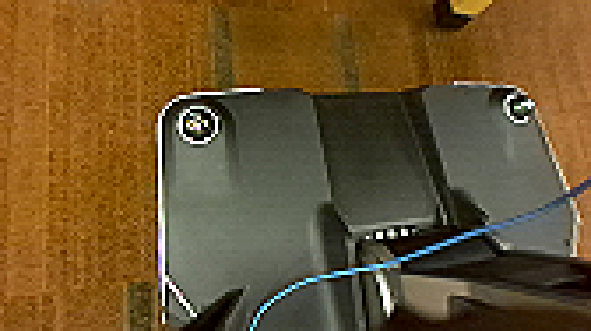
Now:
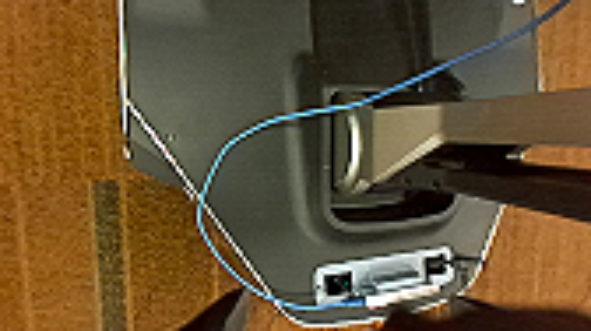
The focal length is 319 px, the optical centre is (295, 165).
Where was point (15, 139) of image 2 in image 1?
[62, 248]
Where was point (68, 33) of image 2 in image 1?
[113, 150]
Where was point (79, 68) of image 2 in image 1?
[121, 178]
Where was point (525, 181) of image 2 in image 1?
moved
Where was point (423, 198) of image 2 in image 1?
hidden
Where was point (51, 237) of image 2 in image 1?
out of view
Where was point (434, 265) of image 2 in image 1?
out of view
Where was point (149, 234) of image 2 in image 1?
out of view
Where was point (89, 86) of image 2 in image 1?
[129, 192]
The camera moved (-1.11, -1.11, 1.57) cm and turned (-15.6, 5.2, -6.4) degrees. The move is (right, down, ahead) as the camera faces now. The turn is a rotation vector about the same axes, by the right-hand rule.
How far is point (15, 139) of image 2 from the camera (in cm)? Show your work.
In image 1: (62, 248)
Lens distortion: small
Without the rotation = (62, 248) rotated by (15.6, -5.2, 6.4) degrees = (17, 133)
Shift in y = 133 - 139 = -6 px, too small to triangulate
Depth by eye ~ 58.1 cm
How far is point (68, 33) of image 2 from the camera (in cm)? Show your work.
In image 1: (113, 150)
Lens distortion: small
Without the rotation = (113, 150) rotated by (15.6, -5.2, 6.4) degrees = (67, 31)
Shift in y = 31 - 33 = -2 px, too small to triangulate
Depth by eye ~ 58.7 cm
